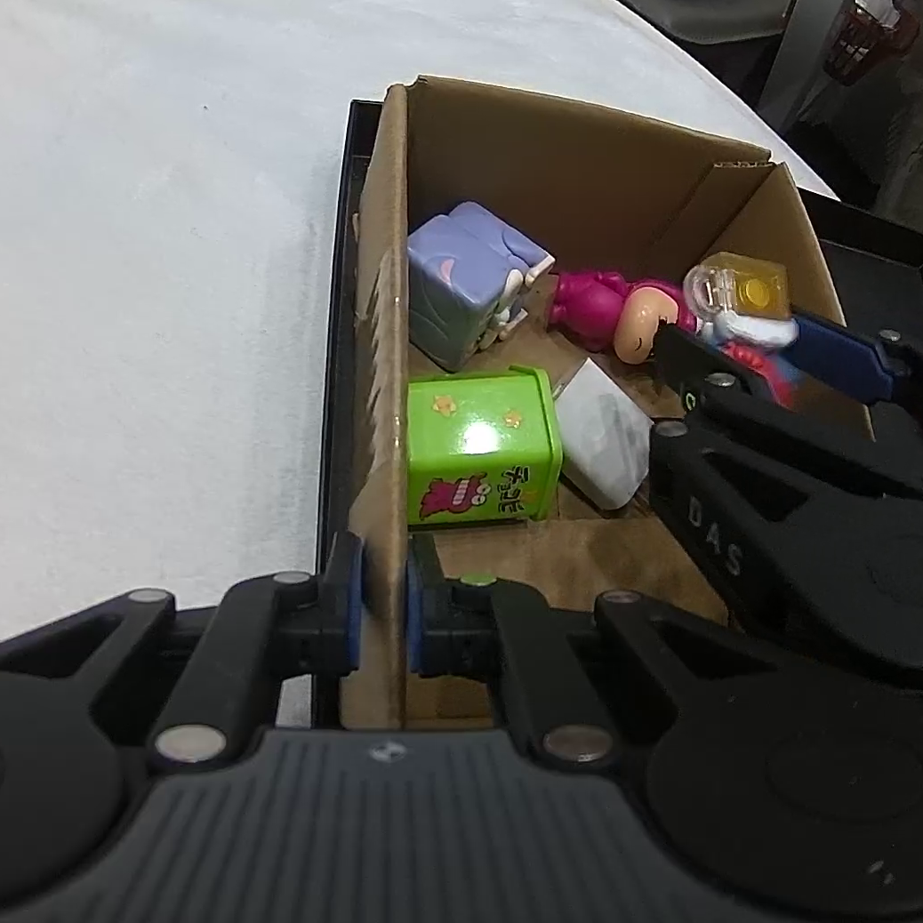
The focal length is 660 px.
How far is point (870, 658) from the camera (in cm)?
6.5
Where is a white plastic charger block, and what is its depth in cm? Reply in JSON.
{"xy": [603, 427], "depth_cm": 22.6}
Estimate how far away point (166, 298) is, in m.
0.258
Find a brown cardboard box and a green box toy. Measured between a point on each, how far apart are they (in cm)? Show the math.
Brown cardboard box: at (613, 190), depth ≈ 23.1 cm
Green box toy: at (484, 443), depth ≈ 19.3 cm
Gap in the image plane ≈ 10.7 cm
Depth gap = 23.1 − 19.3 = 3.8 cm
Distance = √(gap in the image plane² + depth gap²) = √(10.7² + 3.8²) = 11.4 cm
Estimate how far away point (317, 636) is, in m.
0.094
